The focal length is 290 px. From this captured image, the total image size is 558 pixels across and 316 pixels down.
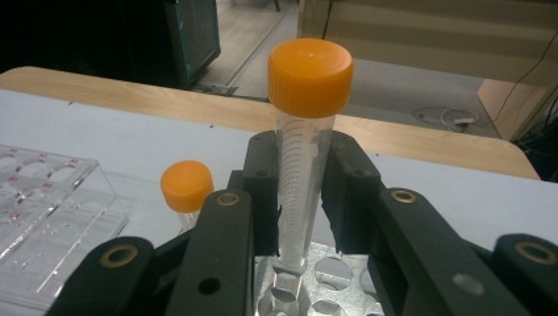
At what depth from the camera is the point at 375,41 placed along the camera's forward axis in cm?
131.9

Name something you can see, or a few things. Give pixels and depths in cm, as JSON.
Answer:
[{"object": "orange-capped tube", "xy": [303, 163], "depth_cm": 7.5}]

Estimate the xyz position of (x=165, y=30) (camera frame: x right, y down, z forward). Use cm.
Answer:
(-51.9, -58.0, 130.1)

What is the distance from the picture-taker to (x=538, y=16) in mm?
1097

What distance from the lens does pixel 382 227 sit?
0.071m

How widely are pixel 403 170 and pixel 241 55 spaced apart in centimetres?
205.5

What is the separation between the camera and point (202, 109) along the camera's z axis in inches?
16.41

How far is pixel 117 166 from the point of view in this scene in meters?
0.297

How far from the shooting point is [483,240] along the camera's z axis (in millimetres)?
249

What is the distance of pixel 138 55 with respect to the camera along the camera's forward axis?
4.205 ft

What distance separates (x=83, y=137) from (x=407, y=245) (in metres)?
0.372

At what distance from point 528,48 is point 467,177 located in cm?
127.7

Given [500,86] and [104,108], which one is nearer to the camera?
[104,108]

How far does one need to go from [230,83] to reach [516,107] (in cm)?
157.2

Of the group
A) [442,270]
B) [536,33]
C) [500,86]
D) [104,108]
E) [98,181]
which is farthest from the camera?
[500,86]

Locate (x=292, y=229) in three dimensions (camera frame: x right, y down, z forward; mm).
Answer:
(5, 25, 101)

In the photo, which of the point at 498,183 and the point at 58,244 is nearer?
the point at 58,244

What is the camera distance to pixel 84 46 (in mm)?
1088
